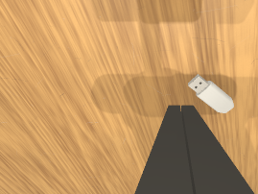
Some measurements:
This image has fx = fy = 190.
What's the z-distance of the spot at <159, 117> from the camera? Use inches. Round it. 7 inches.
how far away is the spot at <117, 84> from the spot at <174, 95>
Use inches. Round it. 2 inches.
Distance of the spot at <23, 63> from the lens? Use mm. 171 millimeters.
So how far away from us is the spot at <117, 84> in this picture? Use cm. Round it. 17 centimeters.
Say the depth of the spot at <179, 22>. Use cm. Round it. 12 centimeters.
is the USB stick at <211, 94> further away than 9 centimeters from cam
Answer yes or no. Yes.
